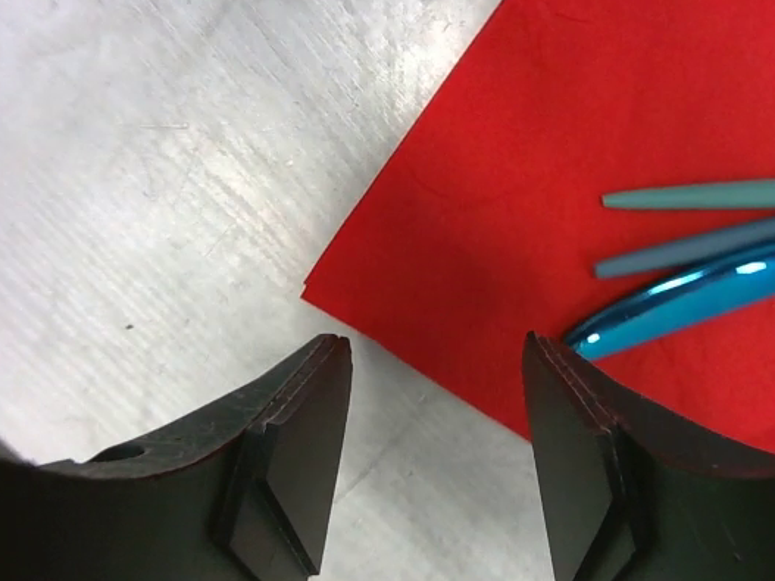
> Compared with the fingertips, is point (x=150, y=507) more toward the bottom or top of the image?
Bottom.
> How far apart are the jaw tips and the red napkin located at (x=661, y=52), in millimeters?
About 101 millimeters.
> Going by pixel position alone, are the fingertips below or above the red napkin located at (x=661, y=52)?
Below.
